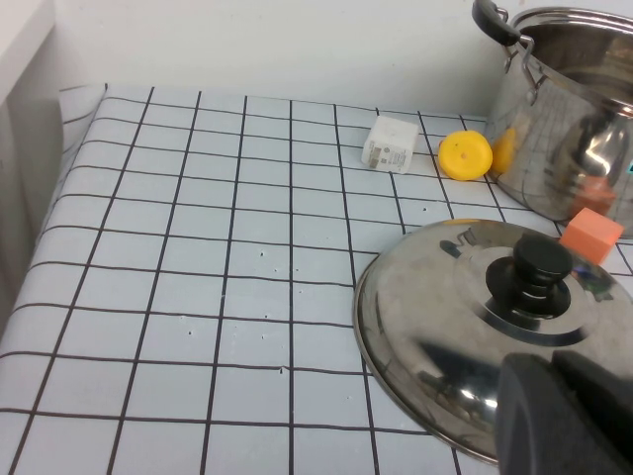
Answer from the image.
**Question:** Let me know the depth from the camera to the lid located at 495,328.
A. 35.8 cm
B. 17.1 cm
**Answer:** A

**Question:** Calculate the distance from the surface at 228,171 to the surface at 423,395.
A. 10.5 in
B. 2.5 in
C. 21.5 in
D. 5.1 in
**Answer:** A

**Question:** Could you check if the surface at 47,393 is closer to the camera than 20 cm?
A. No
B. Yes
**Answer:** A

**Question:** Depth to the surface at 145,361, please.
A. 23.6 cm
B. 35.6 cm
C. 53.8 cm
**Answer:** B

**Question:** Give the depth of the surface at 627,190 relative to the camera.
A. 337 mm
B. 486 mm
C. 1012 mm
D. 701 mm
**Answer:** B

